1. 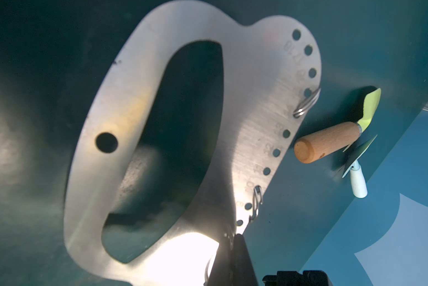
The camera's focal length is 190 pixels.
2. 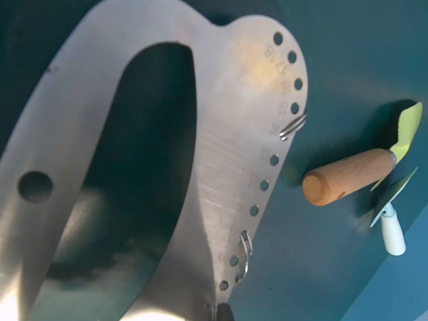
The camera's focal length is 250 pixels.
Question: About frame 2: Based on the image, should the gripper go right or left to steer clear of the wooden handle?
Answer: left

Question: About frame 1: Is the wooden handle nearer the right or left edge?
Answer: right

